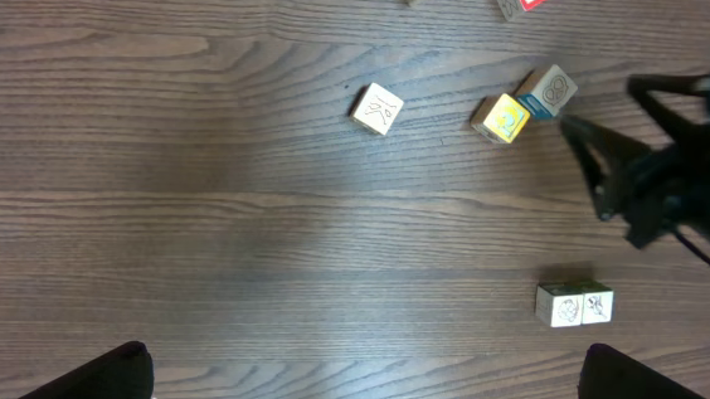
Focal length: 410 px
If I drag the blue-lettered cream block at pixel <548, 89> straight toward the pale cream wooden cube at pixel <379, 106>, which way does it move in the image, right or left? -> left
Coming at the yellow wooden cube at pixel <500, 120> from the side opposite the gripper: is that from the left or right in the image? -> right
Imagine showing someone this image flipped left-to-right; which object would they see farther right, the yellow wooden cube at pixel <500, 120> or the pale cream wooden cube at pixel <379, 106>? -> the pale cream wooden cube
